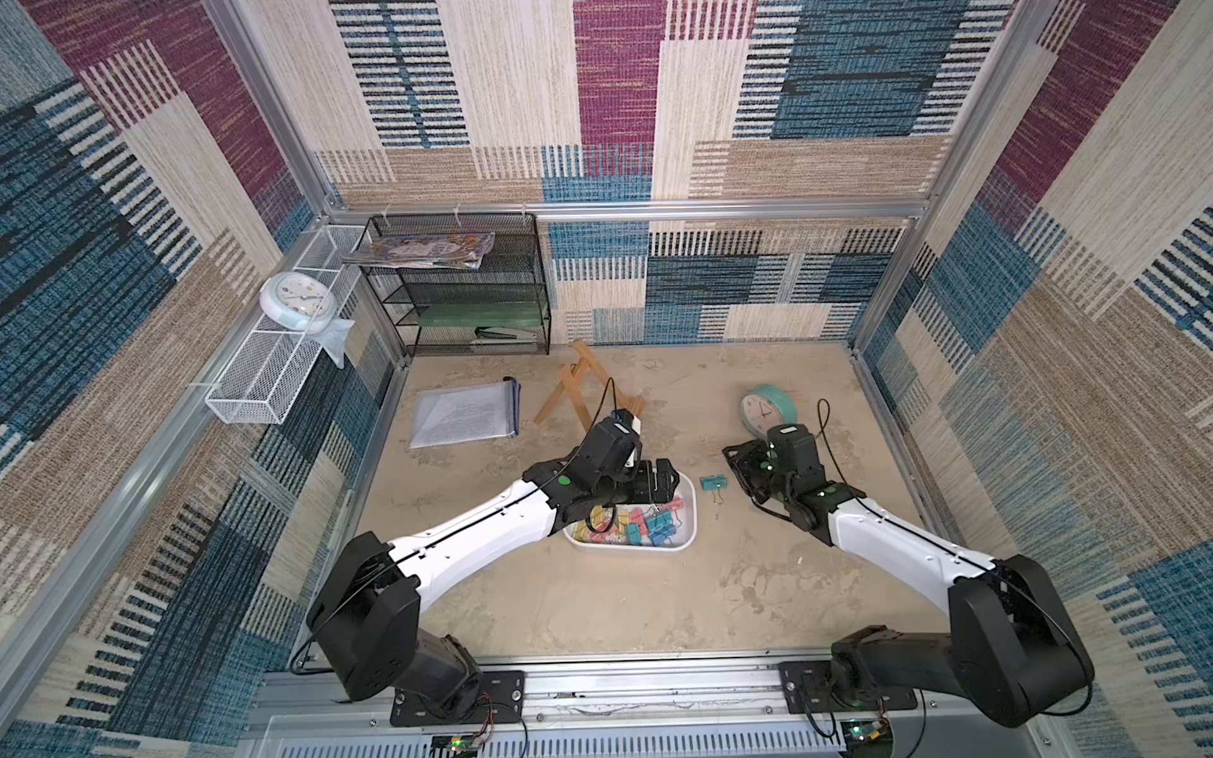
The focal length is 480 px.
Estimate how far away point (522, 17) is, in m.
0.716
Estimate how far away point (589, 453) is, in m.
0.629
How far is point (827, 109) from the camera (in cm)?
82.7
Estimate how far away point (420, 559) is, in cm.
45.5
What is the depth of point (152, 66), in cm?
59.8
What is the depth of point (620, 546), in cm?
87.0
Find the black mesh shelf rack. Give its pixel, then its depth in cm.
(500, 306), 112.2 cm
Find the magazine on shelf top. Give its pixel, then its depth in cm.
(407, 250), 88.4 cm
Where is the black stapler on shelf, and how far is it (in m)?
(486, 333), 1.128 m
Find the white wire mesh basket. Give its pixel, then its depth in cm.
(260, 383), 71.4 cm
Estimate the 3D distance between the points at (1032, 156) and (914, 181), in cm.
21.0
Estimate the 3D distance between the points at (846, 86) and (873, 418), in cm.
67.2
